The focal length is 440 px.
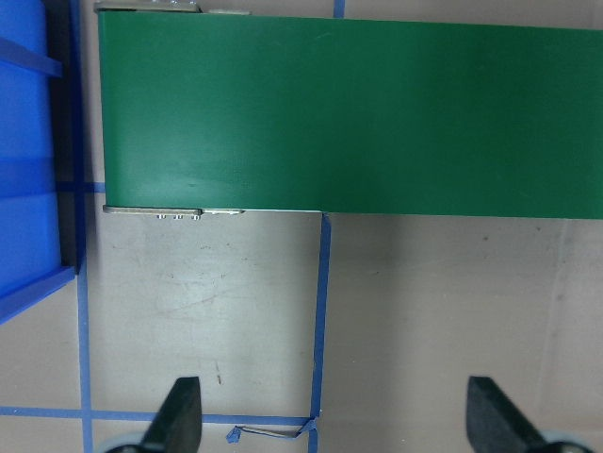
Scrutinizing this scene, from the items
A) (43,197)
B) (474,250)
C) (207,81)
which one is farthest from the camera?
(474,250)

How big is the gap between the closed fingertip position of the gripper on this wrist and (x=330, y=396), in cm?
32.5

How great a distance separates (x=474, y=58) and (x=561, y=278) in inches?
9.75

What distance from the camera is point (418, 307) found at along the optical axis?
0.448 metres

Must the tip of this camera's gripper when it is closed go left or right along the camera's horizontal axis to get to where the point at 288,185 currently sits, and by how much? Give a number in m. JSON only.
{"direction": "left", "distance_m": 0.025}

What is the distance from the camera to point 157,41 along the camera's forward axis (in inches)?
13.20

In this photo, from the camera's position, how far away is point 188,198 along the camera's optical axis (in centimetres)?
35.5

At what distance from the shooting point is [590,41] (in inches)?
13.61

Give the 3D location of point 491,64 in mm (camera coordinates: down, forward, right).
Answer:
(-130, 346, 149)

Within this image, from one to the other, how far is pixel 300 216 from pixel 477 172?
16.6 cm

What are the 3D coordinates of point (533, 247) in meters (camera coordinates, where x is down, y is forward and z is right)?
(0.020, 0.441, 0.232)

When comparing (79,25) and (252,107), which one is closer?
(252,107)

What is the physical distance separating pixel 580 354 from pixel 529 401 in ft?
0.240

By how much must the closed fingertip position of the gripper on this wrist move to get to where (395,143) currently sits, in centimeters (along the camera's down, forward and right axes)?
(-12.6, 19.3, 6.1)

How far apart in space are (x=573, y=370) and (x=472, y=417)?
40.9 centimetres

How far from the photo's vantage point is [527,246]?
44.0cm

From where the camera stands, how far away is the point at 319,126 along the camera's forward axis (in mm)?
350

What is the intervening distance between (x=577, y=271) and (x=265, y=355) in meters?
0.331

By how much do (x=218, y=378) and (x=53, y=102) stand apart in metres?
0.313

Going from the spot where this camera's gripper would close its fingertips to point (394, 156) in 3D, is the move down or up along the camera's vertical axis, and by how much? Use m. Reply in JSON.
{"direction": "up", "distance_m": 0.116}

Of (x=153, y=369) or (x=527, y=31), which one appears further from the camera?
(x=153, y=369)

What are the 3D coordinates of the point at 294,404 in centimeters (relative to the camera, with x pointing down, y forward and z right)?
(18.6, 46.2, -1.0)

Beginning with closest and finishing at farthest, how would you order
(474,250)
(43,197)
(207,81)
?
(207,81), (43,197), (474,250)

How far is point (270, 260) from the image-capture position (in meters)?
0.436

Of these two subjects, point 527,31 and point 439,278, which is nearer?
point 527,31

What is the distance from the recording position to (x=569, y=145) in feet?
1.175

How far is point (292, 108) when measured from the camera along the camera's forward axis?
0.347 meters
